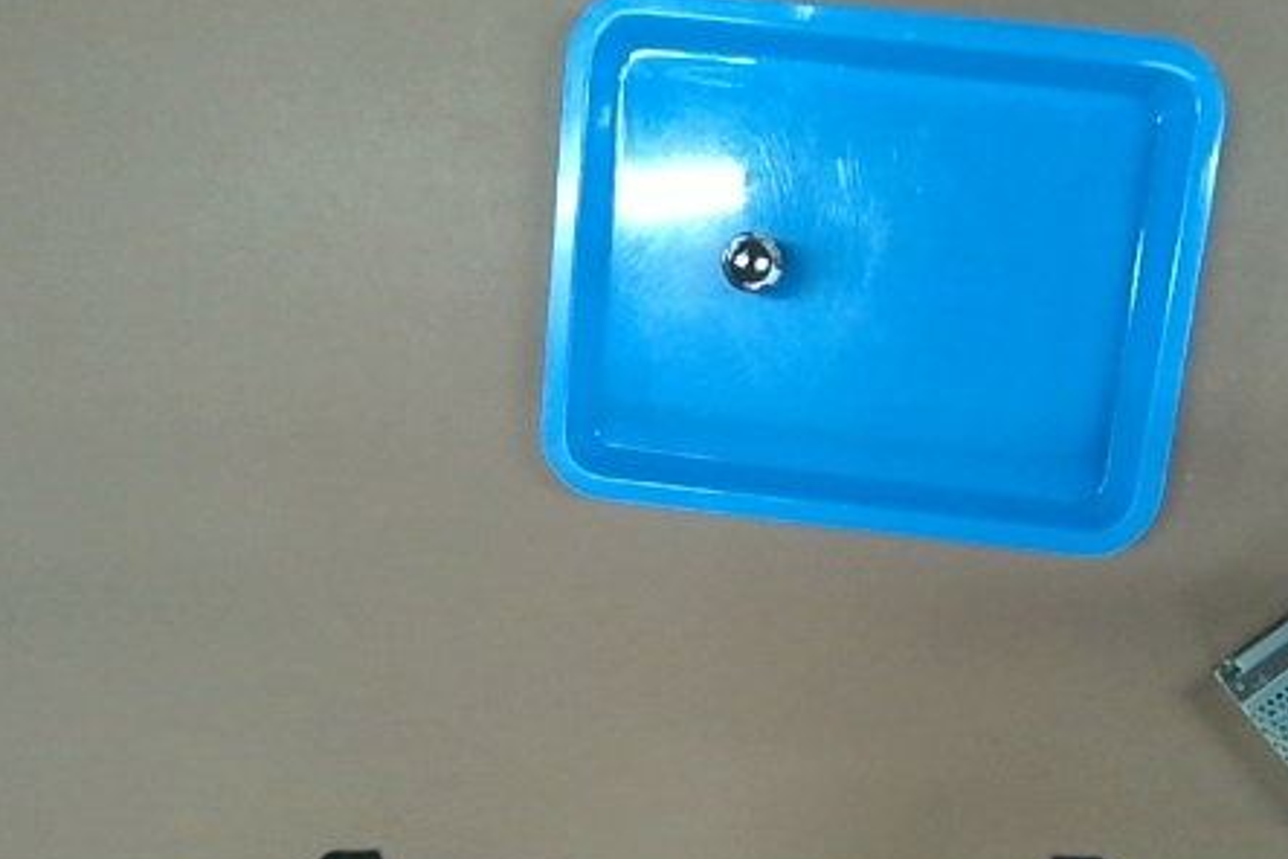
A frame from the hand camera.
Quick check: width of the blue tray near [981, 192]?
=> 33.2 cm
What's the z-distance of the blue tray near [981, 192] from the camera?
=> 59.8 cm
